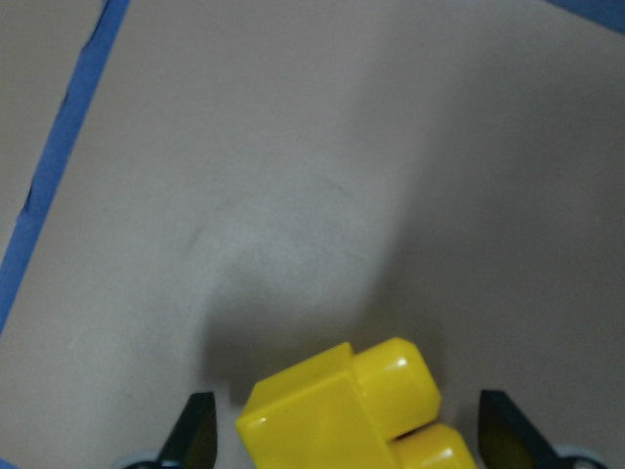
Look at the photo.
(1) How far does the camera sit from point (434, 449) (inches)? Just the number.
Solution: 5.5
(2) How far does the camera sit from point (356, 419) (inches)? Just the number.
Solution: 5.3
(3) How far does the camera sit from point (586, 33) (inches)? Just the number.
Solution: 5.7
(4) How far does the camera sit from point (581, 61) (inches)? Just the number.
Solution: 5.7
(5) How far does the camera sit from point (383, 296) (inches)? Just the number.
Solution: 6.2
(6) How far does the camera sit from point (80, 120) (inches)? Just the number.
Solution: 6.4
